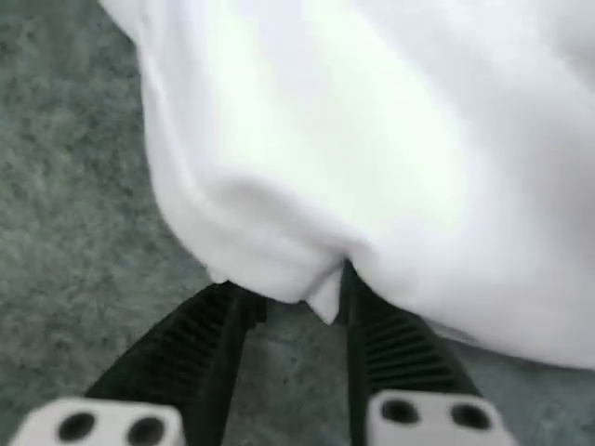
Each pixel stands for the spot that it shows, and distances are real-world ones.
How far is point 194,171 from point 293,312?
0.050m

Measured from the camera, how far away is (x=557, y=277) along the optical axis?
10.6 cm

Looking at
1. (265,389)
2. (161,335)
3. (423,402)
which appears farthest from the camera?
(265,389)

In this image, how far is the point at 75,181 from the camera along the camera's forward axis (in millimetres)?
118

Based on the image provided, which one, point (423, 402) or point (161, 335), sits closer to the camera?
point (423, 402)

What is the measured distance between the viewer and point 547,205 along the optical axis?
105 mm

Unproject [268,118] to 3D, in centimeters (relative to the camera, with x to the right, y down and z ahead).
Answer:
(-0.6, -2.3, 10.0)

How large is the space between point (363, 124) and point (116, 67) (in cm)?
6.4

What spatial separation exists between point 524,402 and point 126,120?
0.139 meters

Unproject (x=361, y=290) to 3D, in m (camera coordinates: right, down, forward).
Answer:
(0.018, 0.019, 0.112)

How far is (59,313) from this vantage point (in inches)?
5.19

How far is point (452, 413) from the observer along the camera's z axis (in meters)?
0.075

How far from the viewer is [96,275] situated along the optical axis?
4.97 inches

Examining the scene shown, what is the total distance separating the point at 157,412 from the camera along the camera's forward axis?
0.249 feet

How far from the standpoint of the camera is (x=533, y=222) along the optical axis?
105 millimetres

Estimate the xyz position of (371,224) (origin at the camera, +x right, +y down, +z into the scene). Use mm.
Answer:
(19, 2, 104)

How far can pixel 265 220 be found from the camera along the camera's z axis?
10.6cm

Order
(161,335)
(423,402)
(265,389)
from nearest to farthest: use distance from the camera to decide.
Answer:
(423,402) → (161,335) → (265,389)

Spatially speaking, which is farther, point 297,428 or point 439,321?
point 297,428

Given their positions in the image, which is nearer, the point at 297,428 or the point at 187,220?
the point at 187,220

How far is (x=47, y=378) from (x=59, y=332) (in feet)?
0.064

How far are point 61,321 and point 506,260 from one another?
0.130 meters

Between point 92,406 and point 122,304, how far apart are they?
2.16 inches
